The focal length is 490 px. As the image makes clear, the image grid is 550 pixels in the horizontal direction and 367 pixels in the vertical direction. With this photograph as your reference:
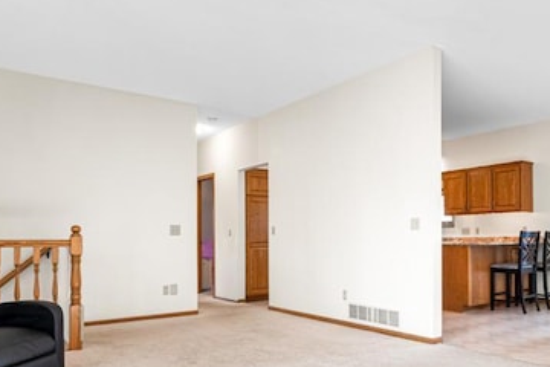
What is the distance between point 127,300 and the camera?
6.13 meters

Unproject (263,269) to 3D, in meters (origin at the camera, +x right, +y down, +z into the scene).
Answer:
(-0.16, 1.40, 7.91)

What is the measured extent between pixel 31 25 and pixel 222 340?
3.21 metres

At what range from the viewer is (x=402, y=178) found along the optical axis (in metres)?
4.77

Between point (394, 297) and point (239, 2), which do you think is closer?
point (239, 2)

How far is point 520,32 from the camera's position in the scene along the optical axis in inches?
165

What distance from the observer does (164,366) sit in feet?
12.7

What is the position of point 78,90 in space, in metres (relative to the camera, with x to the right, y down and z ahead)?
(-2.21, -1.04, 6.13)

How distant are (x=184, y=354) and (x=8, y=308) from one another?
4.41 ft

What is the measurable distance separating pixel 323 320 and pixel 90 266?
2758 millimetres

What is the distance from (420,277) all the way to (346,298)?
47.5 inches

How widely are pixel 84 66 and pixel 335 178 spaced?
2.89 metres

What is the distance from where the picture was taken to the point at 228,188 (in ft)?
26.5

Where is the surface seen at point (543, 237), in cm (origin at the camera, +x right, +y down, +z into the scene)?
(390, 78, 665)

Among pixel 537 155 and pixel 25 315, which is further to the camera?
pixel 537 155

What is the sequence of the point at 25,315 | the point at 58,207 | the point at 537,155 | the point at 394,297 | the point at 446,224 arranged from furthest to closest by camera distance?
the point at 446,224, the point at 537,155, the point at 58,207, the point at 394,297, the point at 25,315

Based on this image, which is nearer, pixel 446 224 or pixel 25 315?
pixel 25 315

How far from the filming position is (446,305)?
251 inches

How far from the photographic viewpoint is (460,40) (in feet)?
14.5

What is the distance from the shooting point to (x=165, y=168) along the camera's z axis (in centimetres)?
658

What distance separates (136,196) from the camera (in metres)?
6.34

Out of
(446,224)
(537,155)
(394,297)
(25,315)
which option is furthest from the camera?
(446,224)

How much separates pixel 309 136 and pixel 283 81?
0.82 metres
